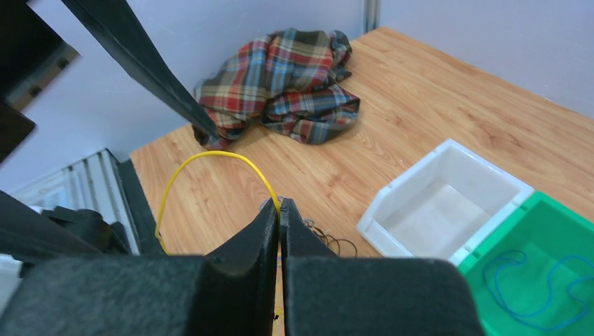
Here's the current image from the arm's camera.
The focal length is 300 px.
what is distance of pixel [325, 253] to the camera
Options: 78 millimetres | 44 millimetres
78 millimetres
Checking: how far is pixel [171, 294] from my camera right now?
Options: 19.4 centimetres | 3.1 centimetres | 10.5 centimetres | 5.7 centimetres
3.1 centimetres
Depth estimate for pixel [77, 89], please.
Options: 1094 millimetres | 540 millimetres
540 millimetres
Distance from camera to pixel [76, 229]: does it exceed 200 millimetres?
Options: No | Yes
Yes
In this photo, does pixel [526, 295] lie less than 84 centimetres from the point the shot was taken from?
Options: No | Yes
Yes
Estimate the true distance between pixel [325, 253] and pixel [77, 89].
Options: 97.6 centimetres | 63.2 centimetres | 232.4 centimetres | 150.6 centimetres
63.2 centimetres
